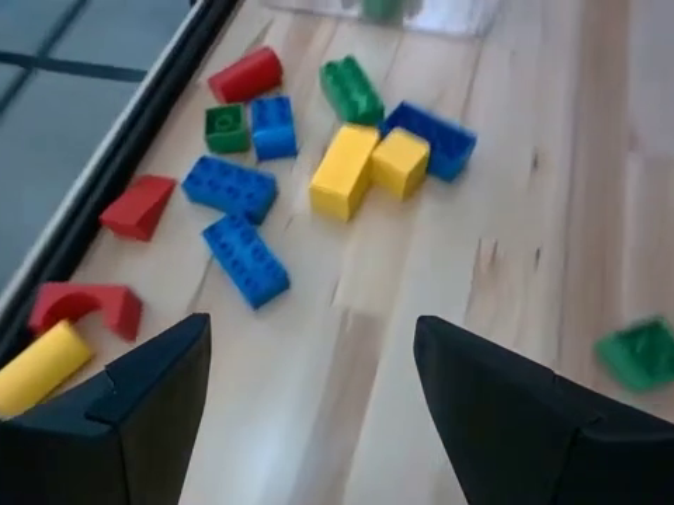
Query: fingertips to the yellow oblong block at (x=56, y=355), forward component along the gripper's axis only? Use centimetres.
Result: 14.2 cm
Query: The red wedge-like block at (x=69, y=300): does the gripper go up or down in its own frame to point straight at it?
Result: Down
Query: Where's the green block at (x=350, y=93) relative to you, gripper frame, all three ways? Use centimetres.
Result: 4.9 cm right, then 5.4 cm up, then 28.6 cm forward
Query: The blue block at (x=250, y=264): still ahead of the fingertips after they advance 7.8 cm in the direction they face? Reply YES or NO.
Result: YES
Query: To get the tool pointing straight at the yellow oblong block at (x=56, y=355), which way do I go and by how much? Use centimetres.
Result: 14.4 cm left, then 9.6 cm down
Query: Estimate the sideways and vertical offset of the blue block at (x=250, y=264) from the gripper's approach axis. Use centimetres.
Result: 2.7 cm left, then 5.1 cm down
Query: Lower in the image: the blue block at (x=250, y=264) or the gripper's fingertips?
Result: The gripper's fingertips
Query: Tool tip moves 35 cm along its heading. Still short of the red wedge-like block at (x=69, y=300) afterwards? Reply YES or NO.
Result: NO
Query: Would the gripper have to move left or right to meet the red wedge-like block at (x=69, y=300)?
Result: Left
